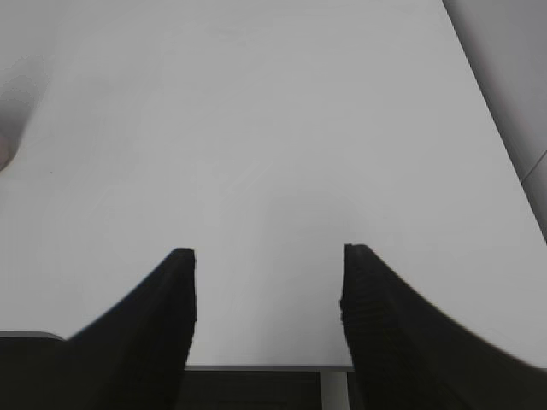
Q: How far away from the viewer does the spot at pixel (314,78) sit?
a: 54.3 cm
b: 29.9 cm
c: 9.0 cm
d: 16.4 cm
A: a
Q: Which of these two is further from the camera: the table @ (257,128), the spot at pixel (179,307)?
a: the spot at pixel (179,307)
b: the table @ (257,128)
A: b
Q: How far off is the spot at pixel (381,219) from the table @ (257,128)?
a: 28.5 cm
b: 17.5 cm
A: b
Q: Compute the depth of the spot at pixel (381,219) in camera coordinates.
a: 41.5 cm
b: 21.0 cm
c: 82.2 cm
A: a
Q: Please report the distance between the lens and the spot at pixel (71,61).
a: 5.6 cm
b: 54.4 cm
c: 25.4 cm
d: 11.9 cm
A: b
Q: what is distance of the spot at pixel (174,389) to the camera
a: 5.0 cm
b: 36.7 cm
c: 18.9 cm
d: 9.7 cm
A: d
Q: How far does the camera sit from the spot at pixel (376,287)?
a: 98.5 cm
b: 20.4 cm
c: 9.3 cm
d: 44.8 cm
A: c
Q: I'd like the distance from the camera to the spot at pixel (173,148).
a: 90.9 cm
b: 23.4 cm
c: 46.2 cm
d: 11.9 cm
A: c
